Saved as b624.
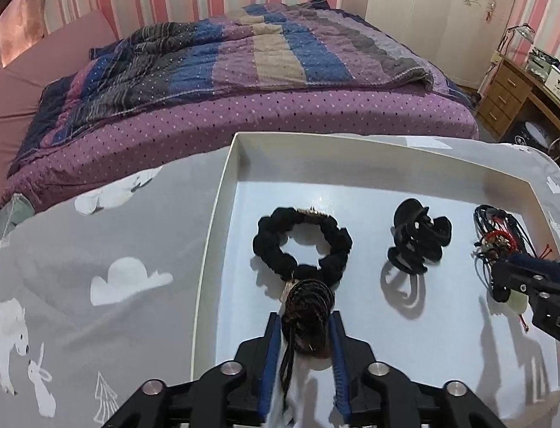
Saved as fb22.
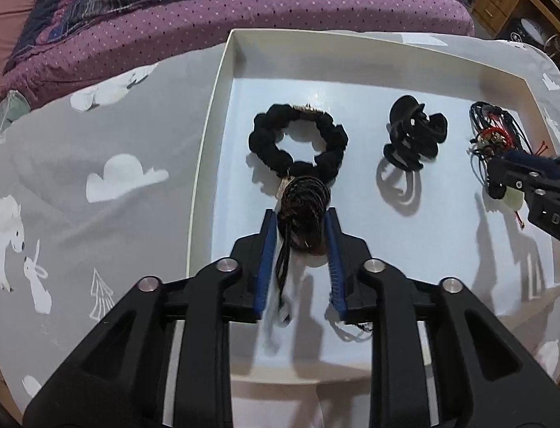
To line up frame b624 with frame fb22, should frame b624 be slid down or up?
up

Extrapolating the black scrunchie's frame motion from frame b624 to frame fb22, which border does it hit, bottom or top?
top

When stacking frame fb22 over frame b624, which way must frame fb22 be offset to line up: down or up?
down

